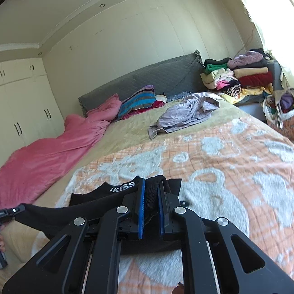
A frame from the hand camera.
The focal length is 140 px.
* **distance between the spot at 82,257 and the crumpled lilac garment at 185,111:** 0.9 m.
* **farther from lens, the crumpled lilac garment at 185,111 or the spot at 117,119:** The spot at 117,119.
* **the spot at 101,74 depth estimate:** 2.1 m.
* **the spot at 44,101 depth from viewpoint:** 2.1 m.
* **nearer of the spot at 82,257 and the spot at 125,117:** The spot at 82,257.
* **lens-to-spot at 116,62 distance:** 2.0 m.
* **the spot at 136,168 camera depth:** 0.6 m.
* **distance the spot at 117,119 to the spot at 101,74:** 1.0 m.
